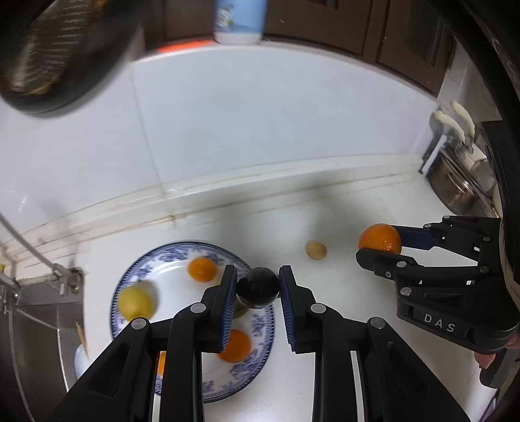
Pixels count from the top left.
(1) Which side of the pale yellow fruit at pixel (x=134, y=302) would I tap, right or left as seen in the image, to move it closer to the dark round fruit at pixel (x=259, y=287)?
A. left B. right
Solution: A. left
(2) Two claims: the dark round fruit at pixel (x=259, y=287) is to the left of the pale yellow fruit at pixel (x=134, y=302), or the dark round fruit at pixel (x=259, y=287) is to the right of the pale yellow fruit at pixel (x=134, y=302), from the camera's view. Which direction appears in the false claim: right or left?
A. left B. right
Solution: A. left
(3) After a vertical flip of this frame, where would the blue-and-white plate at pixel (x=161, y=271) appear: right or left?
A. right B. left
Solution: B. left
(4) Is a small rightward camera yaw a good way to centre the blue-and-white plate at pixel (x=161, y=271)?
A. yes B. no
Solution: B. no
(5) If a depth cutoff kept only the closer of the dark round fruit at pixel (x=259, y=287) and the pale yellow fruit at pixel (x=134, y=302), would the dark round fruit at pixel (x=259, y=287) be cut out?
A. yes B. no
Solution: B. no
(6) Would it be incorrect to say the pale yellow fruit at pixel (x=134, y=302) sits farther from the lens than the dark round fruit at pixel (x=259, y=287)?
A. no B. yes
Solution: A. no
